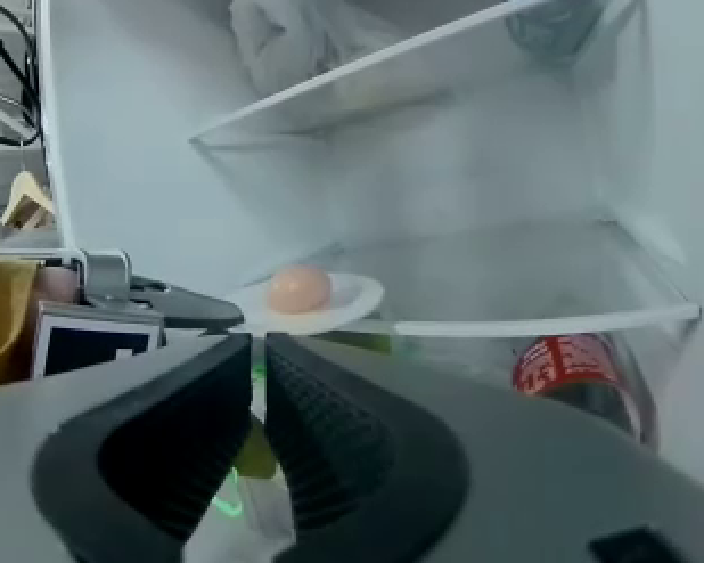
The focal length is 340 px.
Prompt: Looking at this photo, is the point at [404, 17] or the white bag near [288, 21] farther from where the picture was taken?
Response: I think the point at [404, 17].

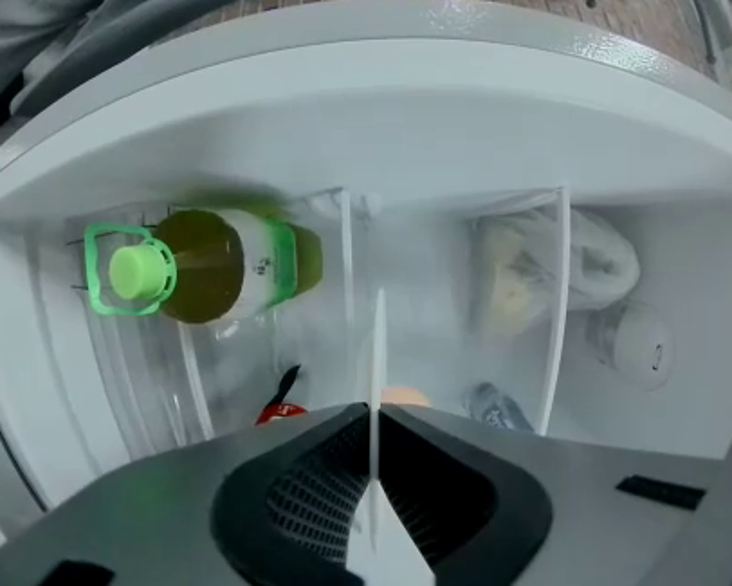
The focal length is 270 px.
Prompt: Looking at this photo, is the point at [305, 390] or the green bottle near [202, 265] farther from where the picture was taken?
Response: I think the point at [305, 390].

